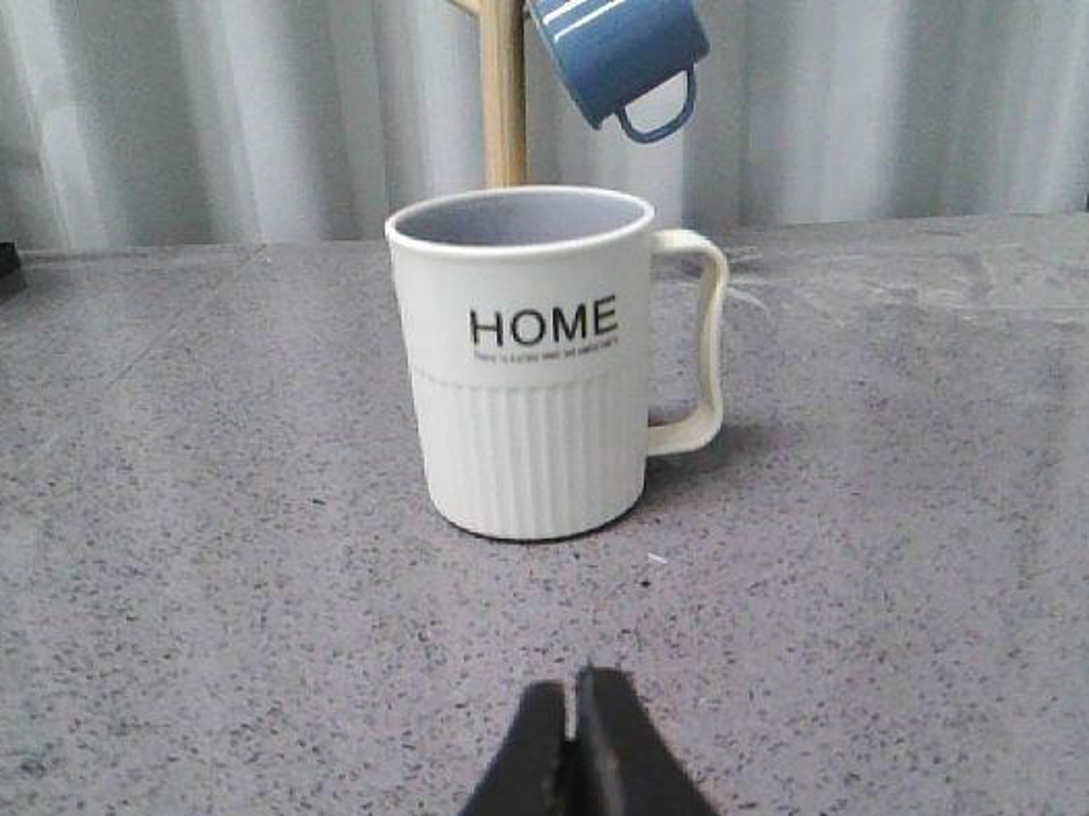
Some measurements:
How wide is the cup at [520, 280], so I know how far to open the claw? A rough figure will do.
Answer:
10 centimetres
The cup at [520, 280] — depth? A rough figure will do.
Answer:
27 centimetres
